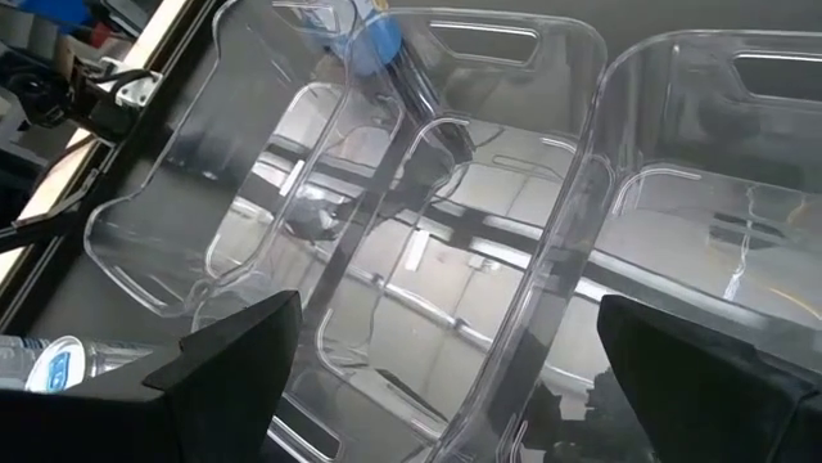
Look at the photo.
(1) How far do you have to raise or lower the gripper, in its own frame, to point straight at the can at [72, 360]? (in cm)
Solution: Around 10.1cm down, I think.
(2) can u tell if the can at [72, 360] is left or right of gripper
Solution: Left, that's it.
(3) How far forward, along the gripper's axis, is the can at [72, 360] from the tips of the jaws? (in cm)
Solution: 10.7cm forward.
